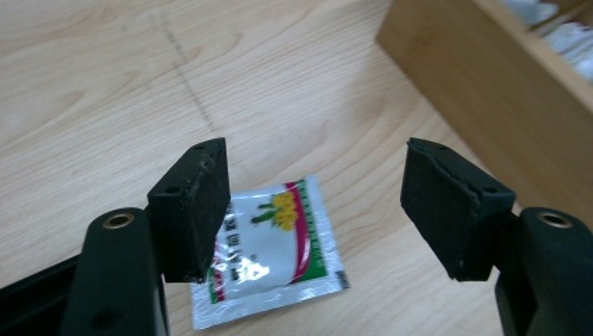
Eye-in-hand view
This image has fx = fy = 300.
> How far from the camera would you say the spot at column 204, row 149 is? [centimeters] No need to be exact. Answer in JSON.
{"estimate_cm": 8}
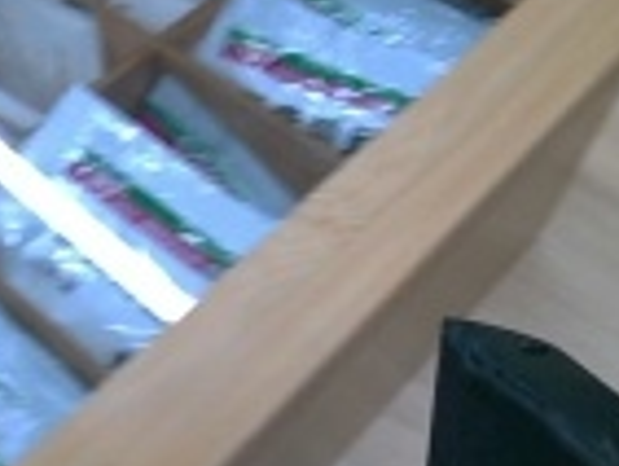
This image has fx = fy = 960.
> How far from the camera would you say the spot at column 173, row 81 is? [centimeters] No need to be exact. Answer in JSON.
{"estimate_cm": 22}
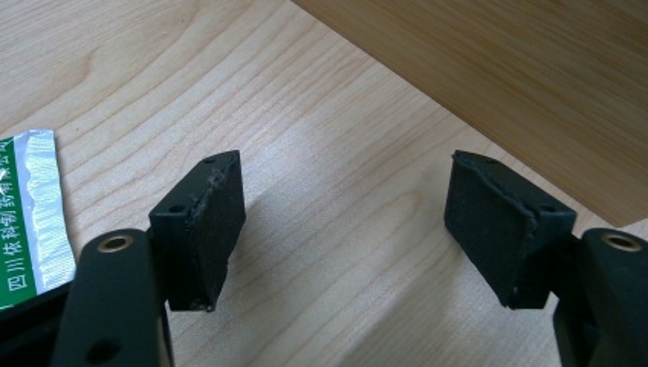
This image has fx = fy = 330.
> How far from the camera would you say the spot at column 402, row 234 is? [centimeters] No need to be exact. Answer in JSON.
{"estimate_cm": 10}
